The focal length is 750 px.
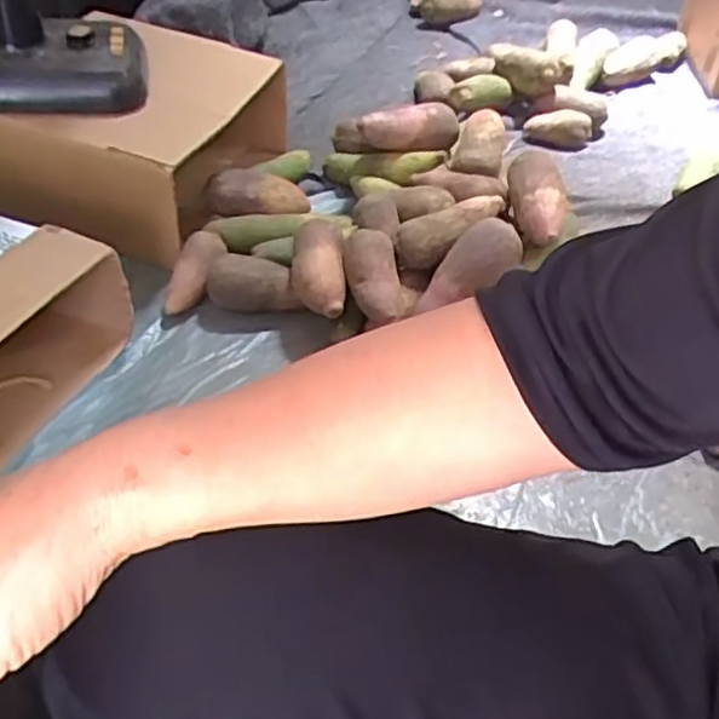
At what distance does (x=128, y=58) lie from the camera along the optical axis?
1.065 meters

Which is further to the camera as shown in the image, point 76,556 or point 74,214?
point 74,214

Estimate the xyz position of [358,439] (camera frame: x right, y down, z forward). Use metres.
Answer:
(0.000, 0.030, 0.280)

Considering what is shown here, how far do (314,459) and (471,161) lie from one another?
927 millimetres

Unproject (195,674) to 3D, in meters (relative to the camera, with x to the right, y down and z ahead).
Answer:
(-0.061, 0.118, 0.282)

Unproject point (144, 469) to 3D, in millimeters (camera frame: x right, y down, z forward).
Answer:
(-73, 37, 257)

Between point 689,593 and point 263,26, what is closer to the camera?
point 689,593

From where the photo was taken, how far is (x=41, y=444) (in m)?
0.841

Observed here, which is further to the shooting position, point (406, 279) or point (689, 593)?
point (406, 279)

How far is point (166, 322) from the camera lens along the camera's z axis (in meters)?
1.000

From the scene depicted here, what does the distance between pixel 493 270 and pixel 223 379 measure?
0.368 meters

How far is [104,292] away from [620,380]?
0.767 meters

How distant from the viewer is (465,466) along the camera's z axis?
0.982 feet

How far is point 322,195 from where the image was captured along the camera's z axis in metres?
1.261

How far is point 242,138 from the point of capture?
1283mm

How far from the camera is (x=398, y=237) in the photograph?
3.215 feet

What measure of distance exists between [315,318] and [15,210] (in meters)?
0.500

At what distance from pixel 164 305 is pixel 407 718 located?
2.609 feet

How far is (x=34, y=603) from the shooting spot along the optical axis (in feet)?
0.812

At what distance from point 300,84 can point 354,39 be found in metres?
0.247

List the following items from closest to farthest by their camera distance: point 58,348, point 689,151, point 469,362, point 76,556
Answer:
point 76,556
point 469,362
point 58,348
point 689,151

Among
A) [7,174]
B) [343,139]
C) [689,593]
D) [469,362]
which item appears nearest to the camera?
[469,362]

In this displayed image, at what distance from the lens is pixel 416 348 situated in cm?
29.3
